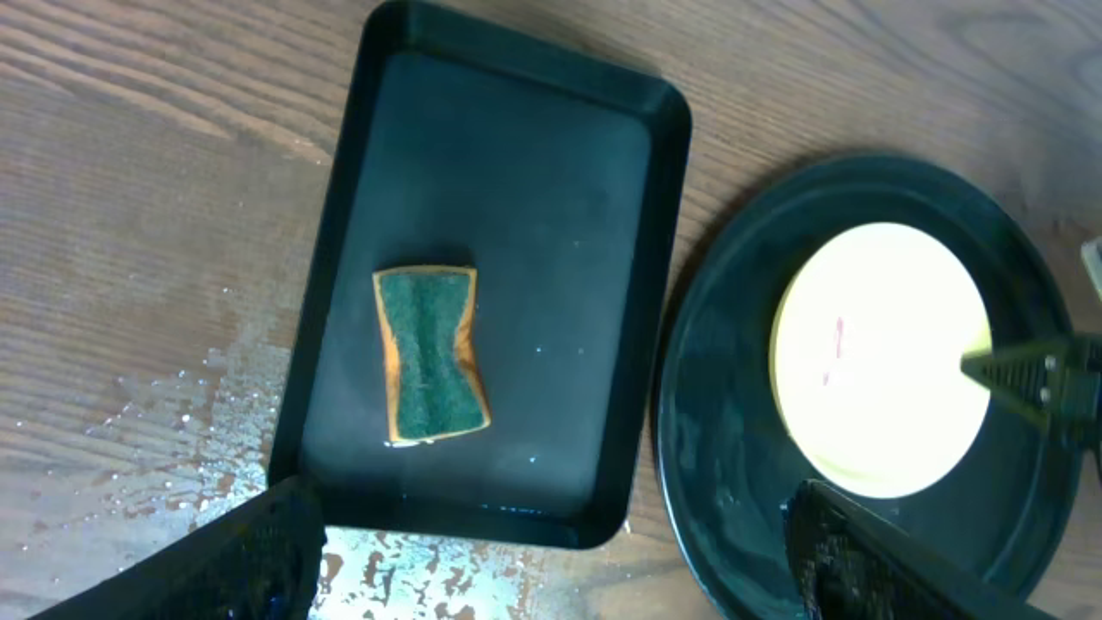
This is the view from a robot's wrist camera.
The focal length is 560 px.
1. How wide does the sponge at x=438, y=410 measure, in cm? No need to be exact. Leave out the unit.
5
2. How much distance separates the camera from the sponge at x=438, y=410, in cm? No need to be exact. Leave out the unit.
29
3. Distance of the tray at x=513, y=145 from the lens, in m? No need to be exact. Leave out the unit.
0.34
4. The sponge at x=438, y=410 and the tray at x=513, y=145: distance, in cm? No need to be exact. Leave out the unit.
16
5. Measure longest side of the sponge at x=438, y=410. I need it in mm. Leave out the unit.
91
